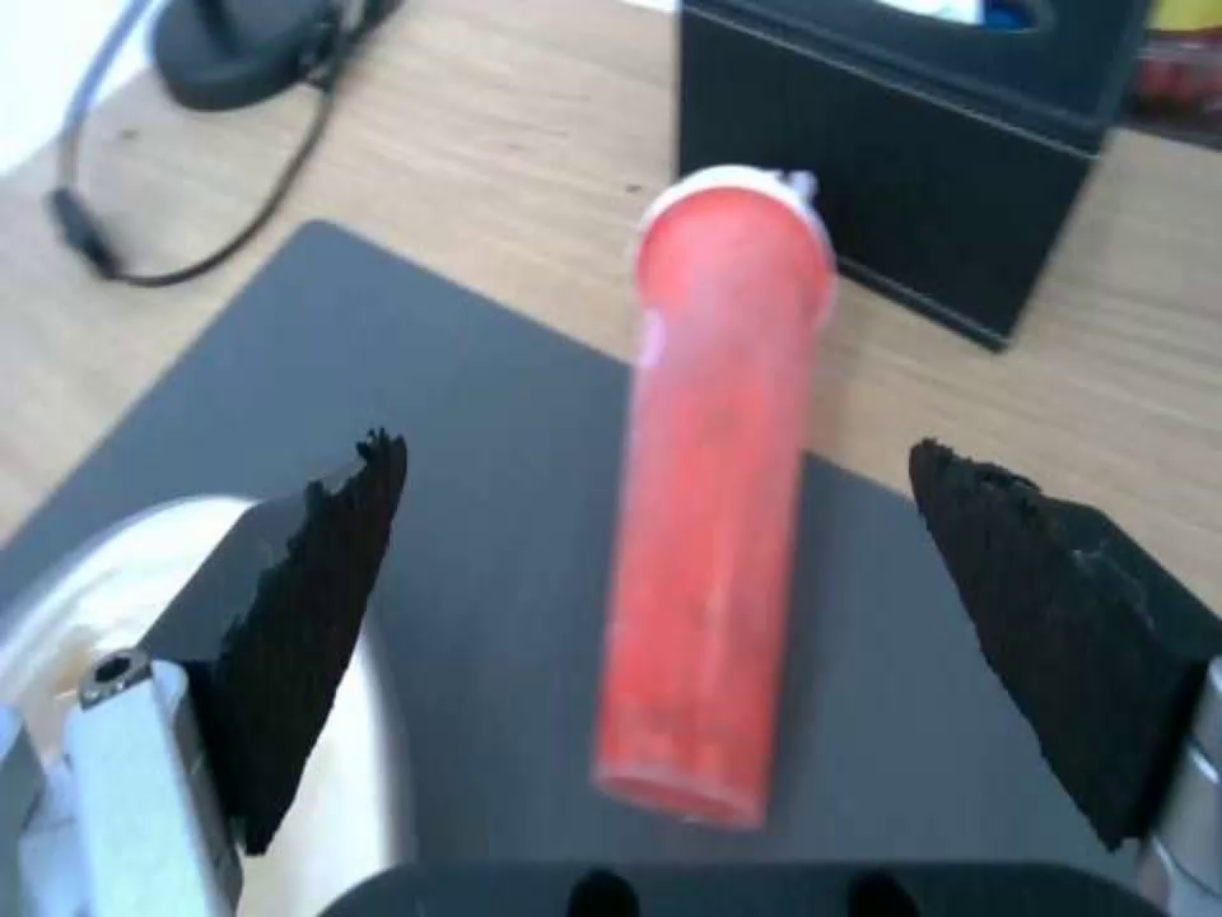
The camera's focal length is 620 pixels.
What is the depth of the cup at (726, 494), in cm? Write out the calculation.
Real span ≈ 6.6 cm
Endpoints: (622, 481), (799, 504)
Span in the image = √((799 − 622)² + (504 − 481)²) = 178 px
Depth = focal length × real span / span in the image = 620 × 6.6 / 178 = 23.0 cm
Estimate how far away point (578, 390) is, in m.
0.321
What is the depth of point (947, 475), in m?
0.111
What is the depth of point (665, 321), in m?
0.248
